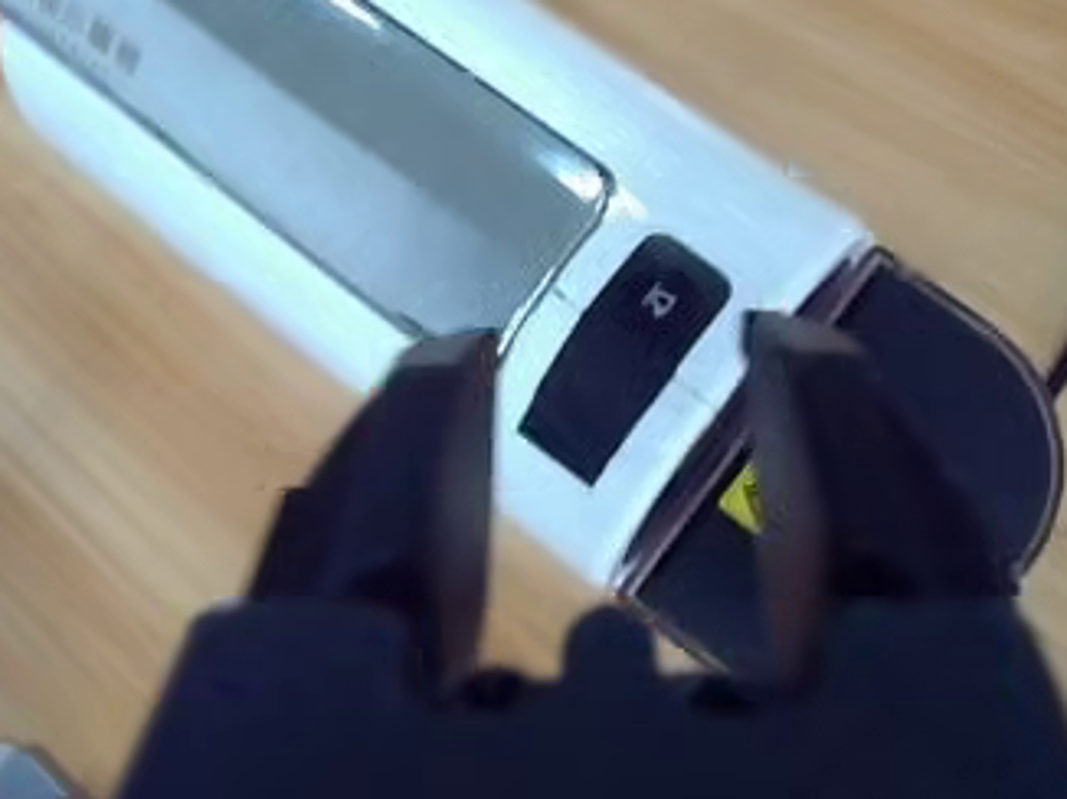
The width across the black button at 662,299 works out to 0.020 metres.
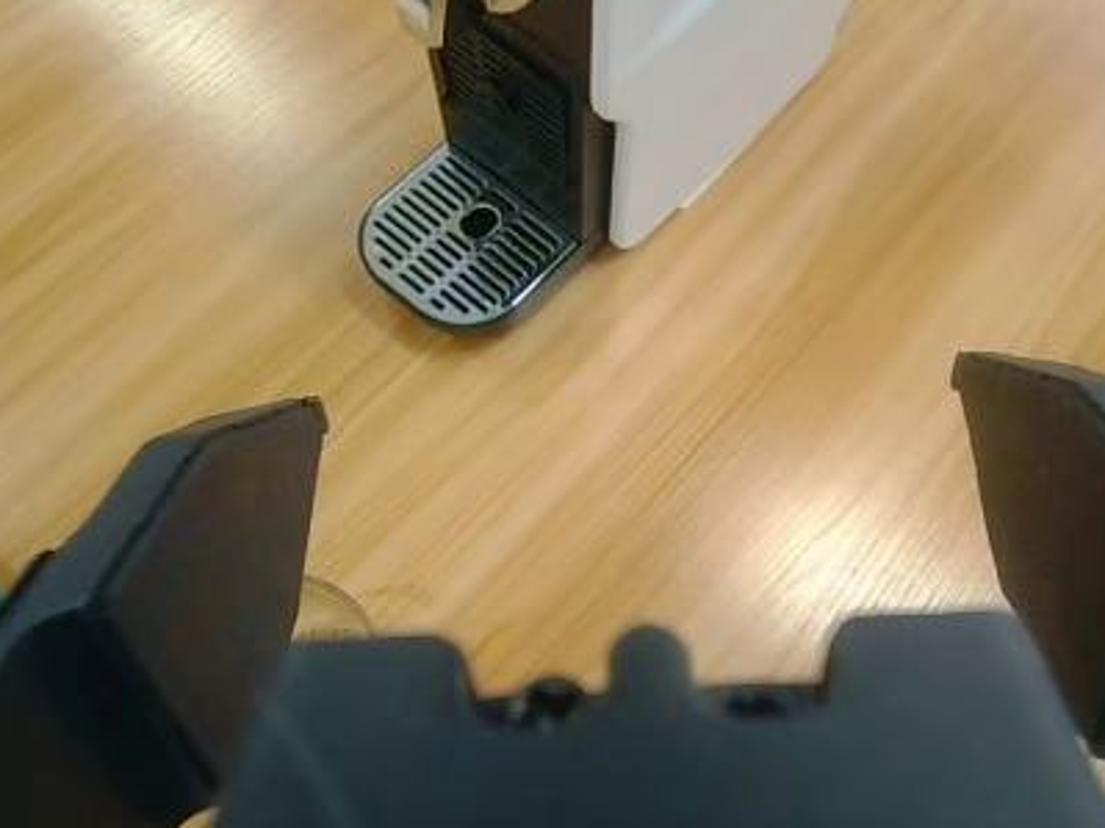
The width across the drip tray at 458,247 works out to 0.082 metres.
